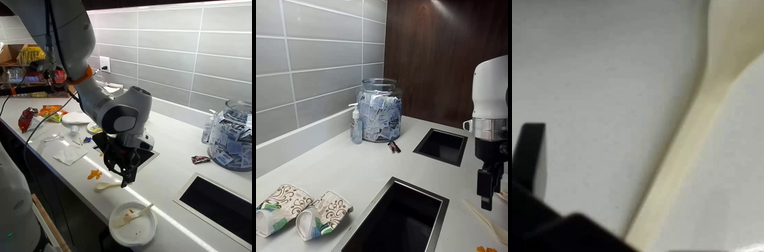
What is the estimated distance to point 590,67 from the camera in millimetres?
205

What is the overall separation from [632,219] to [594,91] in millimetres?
58

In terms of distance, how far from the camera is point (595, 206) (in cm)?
21.7

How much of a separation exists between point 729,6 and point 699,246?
0.342 feet

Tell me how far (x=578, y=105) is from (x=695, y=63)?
0.170 ft

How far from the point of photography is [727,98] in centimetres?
21.8

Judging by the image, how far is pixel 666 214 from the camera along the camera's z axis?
22.4 centimetres

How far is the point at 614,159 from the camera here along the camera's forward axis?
0.21 meters

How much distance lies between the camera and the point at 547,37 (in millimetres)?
200

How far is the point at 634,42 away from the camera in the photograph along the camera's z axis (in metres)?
0.21

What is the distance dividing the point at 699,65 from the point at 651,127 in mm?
33

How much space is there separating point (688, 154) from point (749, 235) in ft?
0.15

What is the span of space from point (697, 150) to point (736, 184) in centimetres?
2.4

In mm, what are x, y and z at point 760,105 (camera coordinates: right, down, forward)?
(52, -9, 221)

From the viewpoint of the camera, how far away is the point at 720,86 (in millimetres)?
216

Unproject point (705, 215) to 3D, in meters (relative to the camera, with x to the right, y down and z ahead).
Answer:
(0.029, 0.039, 0.227)

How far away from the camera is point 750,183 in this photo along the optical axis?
22.7 cm

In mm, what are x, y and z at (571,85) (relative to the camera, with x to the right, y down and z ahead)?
(-28, -17, 205)
